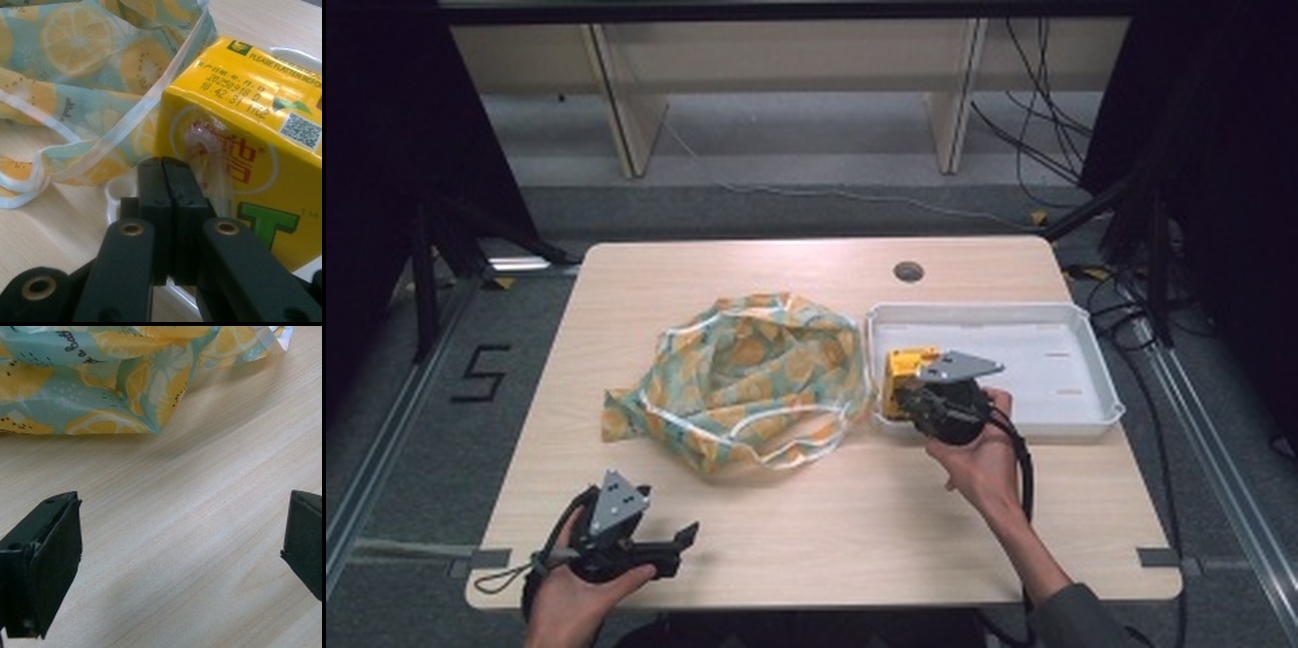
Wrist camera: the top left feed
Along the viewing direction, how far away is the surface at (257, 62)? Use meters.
0.102 m

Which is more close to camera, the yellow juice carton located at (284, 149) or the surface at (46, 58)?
The yellow juice carton located at (284, 149)

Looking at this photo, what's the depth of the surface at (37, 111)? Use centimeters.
19.2 cm

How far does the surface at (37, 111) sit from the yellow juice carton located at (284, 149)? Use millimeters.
161 mm

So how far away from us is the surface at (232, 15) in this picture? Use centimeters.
34.8 cm

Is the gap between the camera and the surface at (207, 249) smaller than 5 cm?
No

